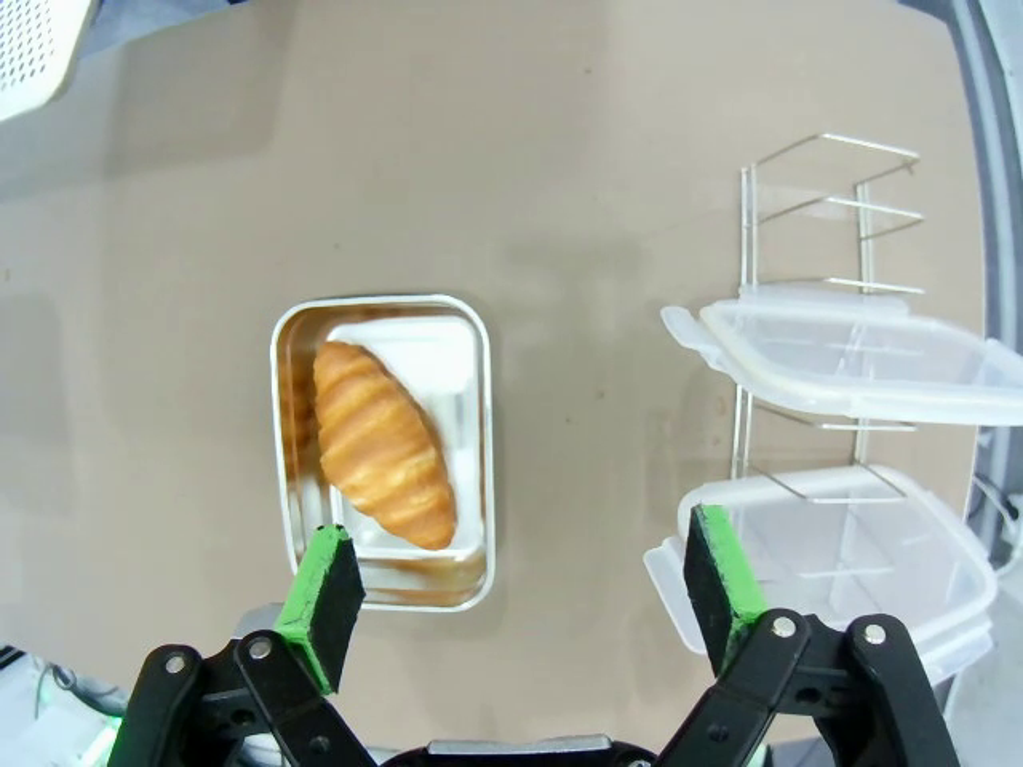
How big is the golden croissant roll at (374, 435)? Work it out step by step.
Physical size ≈ 12.7 cm
Edge pixels: (348, 344), (404, 539)
Apparent size = √((404 - 348)² + (539 - 344)²) = 203 px
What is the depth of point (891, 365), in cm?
23.2
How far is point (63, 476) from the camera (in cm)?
40.1
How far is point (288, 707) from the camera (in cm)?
7.8
